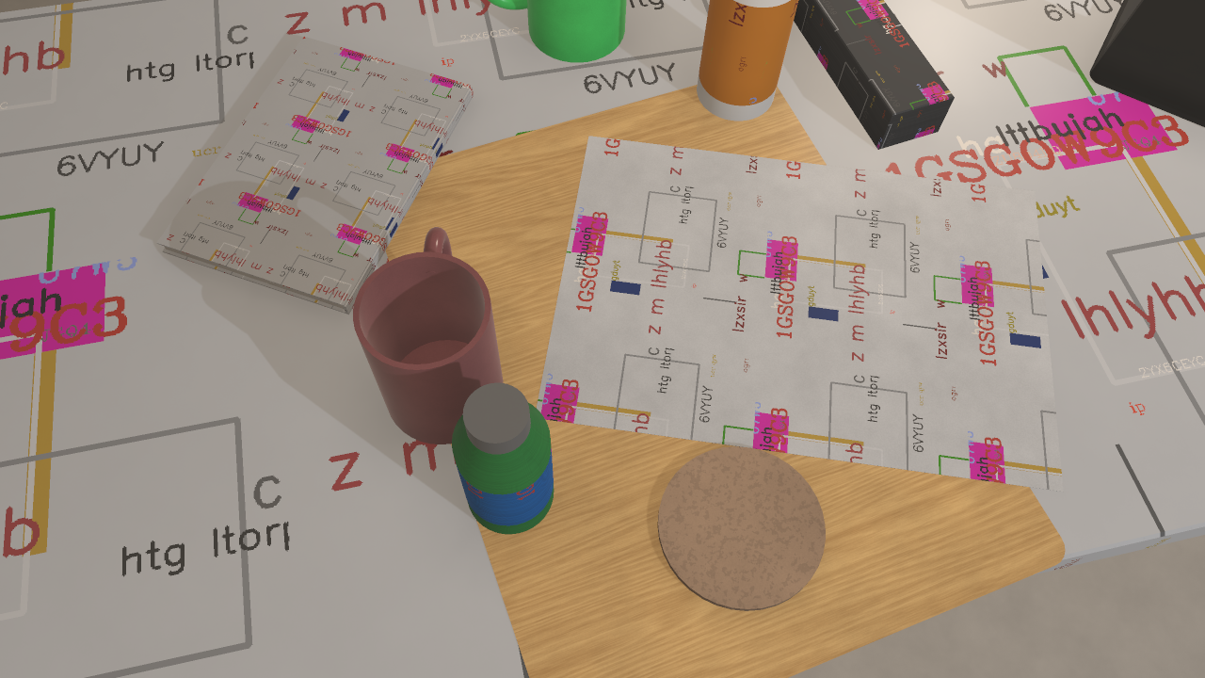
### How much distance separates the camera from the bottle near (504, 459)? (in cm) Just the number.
44.2

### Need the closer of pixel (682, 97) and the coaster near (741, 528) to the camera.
coaster near (741, 528)

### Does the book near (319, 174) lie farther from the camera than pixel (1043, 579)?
Nope

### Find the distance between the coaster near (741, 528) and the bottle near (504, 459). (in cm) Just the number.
14.7

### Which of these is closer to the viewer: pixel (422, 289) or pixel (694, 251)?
pixel (422, 289)

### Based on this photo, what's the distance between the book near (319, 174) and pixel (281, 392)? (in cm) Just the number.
15.0

